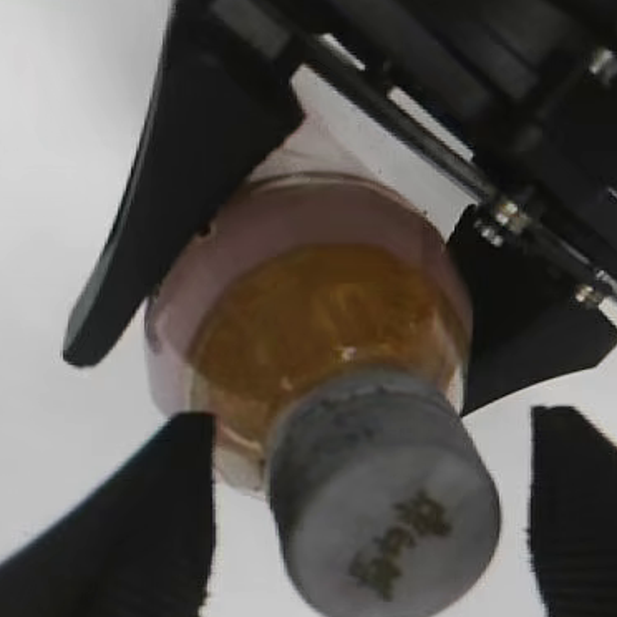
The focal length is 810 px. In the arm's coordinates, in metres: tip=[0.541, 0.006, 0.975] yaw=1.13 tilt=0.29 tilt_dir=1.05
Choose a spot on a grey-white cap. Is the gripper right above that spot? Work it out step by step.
Grey-white cap: pixel (383, 496)
Going straight down, the gripper lands at: (379, 476)
Gap right in the image ≈ -0.006 m
Gap up in the image ≈ 0.013 m (measured parallel to the ground, though from here the point appears below the landing spot)
Image right, in the arm's axes = (cos(yaw), sin(yaw)) = (cos(1.13), sin(1.13)) = (0.427, 0.904)
Image up, in the arm's axes = (-sin(yaw), cos(yaw)) = (-0.904, 0.427)
Move = gap right * image right + gap up * image up = -0.006 * (0.427, 0.904) + 0.013 * (-0.904, 0.427) = (-0.014, 0.000) m
Target = tip + move = (0.541, 0.006) + (-0.014, 0.000) = (0.527, 0.006) m
Distance to move = sqrt((-0.014)^2 + 0.000^2) = 0.014 m
Lined up (within 0.02 m)? 0.014 < 0.02, so yes
